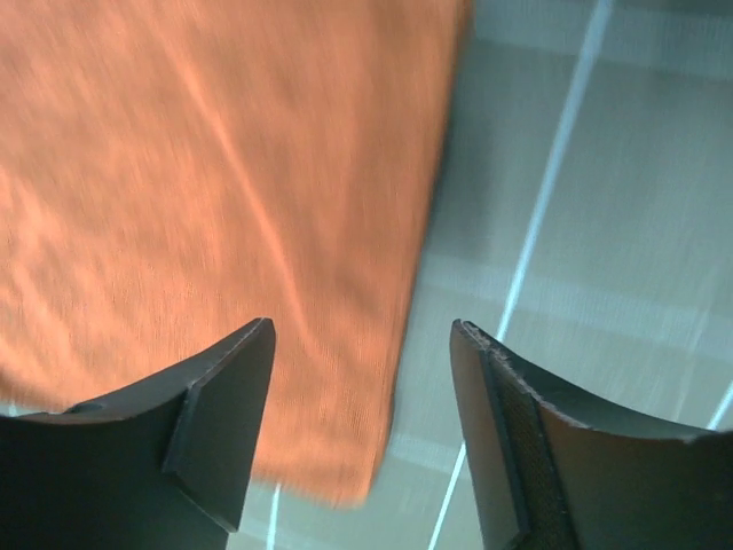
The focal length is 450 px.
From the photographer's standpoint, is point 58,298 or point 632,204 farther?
point 58,298

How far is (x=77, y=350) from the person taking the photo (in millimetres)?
292

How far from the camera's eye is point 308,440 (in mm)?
271

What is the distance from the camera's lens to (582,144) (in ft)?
0.595

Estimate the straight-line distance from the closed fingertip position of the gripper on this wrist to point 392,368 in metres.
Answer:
0.096

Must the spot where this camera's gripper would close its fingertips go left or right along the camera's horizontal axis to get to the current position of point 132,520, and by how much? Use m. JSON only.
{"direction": "left", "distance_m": 0.033}

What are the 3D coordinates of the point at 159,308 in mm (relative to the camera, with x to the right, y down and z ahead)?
(-123, 20, 263)

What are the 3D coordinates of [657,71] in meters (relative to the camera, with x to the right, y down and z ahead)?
(0.109, -0.076, 0.167)

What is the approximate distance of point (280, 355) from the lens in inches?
9.98

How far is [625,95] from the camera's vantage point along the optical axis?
17.2 centimetres

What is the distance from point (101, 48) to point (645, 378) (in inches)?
11.89

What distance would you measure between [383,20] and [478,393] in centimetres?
15.2

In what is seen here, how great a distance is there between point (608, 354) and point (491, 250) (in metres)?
0.074

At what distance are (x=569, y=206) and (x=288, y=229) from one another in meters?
0.131

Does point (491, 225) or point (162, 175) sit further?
point (162, 175)

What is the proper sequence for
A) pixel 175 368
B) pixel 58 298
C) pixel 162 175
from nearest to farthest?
pixel 175 368 → pixel 162 175 → pixel 58 298

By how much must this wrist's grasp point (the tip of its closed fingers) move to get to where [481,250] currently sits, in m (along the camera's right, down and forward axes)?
(0.055, -0.029, 0.057)

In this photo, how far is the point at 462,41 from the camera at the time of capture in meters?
0.179

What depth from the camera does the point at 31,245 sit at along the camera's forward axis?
0.271m

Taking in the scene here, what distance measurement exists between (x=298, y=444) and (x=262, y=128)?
18.3 centimetres

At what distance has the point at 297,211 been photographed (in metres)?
0.221

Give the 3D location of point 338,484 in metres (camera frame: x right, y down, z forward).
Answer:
(-0.019, 0.130, 0.277)

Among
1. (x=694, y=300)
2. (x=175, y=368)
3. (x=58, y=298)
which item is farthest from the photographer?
(x=58, y=298)

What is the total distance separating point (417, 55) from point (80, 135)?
0.181m

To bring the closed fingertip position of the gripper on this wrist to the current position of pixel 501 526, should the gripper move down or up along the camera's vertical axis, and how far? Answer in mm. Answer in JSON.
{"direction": "down", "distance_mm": 37}

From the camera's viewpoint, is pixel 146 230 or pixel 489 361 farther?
pixel 146 230

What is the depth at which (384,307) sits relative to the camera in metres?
0.228
